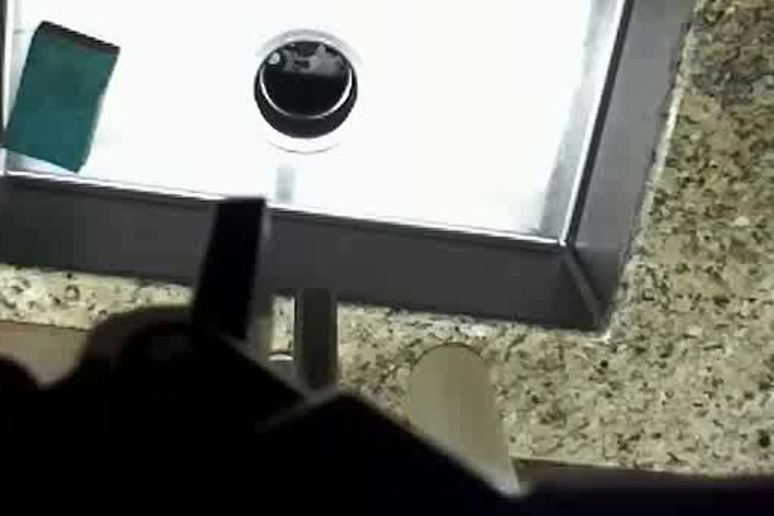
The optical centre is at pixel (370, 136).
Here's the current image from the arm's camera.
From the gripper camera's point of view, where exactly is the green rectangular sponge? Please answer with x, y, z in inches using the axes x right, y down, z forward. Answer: (-10.4, -1.3, 37.3)
